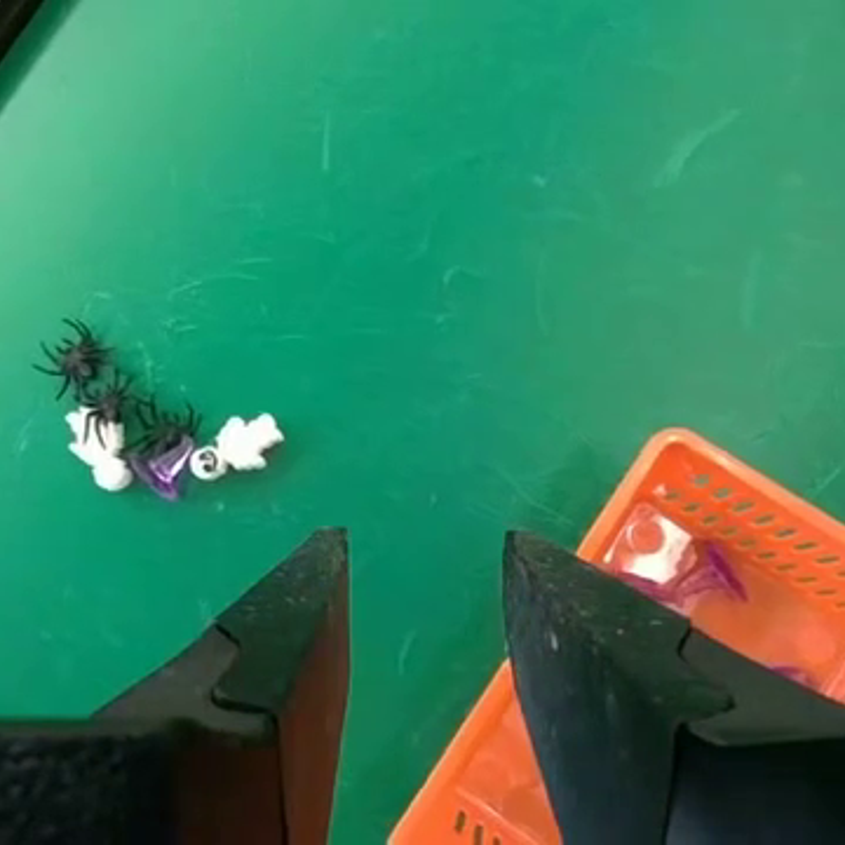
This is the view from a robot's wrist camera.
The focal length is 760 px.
How far does the orange tray near (822,623) sit from the gripper fingertips? -> 209mm
